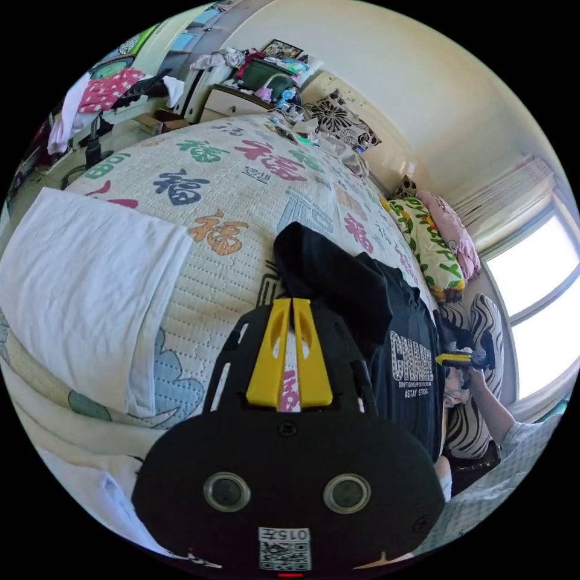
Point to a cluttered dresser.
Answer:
(254,84)

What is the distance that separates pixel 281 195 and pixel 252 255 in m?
0.196

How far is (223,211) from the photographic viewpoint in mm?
230

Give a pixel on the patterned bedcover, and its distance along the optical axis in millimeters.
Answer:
(241, 182), 286 millimeters

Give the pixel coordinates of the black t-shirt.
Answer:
[368, 302]

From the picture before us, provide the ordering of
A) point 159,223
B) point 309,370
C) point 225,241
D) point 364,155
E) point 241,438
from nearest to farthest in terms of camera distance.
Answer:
1. point 241,438
2. point 309,370
3. point 159,223
4. point 225,241
5. point 364,155

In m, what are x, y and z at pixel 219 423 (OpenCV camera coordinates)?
(-0.025, 0.044, 0.046)

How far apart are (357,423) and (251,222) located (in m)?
0.273

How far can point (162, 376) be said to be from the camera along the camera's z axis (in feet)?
0.400

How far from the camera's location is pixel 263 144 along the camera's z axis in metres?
0.445

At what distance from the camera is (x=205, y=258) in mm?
187

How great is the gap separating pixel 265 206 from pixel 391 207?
52.37 inches

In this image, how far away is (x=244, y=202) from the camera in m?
0.262

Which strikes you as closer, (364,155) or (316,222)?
(316,222)

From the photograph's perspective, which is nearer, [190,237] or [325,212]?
[190,237]

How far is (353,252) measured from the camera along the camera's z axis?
1.375 ft

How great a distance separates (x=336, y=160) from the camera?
96.5 cm

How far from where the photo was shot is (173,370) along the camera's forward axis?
130 mm

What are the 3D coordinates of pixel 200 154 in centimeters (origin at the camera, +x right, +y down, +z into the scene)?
(-20.2, -30.8, 26.0)

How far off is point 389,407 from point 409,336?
0.239 metres

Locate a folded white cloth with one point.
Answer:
[90, 290]
